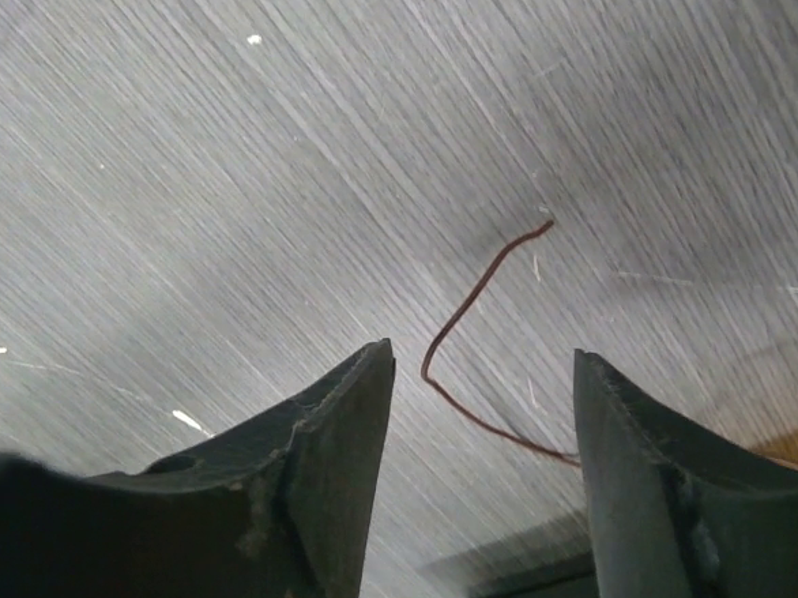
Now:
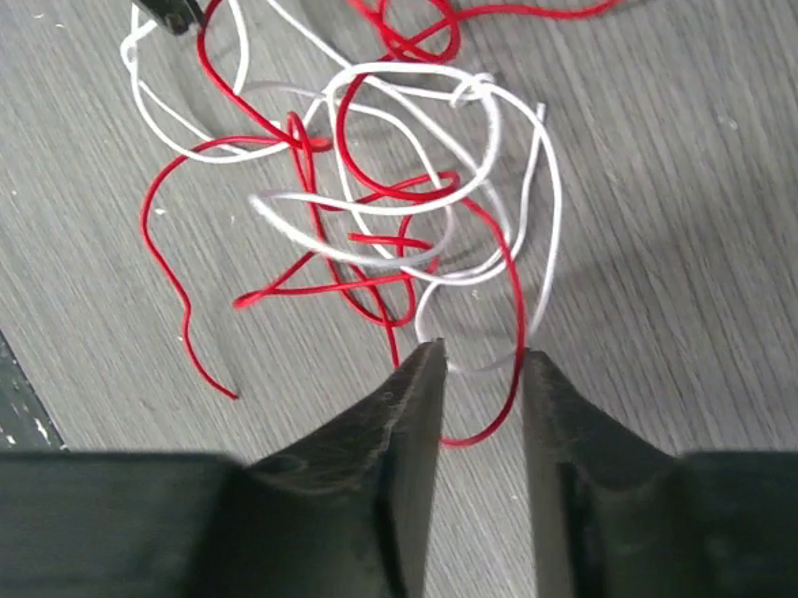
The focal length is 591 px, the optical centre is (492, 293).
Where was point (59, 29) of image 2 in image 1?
out of view
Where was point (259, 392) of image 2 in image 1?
out of view
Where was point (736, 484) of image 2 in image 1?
on the gripper
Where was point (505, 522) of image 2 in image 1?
[113, 200]
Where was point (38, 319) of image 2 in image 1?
out of view
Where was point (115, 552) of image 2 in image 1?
on the gripper
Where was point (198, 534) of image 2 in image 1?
on the gripper
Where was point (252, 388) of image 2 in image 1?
out of view
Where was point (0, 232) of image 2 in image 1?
out of view
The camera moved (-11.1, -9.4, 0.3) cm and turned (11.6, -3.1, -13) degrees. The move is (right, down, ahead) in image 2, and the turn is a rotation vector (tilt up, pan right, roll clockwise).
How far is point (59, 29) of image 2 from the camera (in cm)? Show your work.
Match in image 1: out of view, so can't triangulate
Estimated depth ≈ 20.2 cm
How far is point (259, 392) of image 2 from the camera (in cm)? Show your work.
Match in image 1: out of view, so can't triangulate
Estimated depth ≈ 22.0 cm
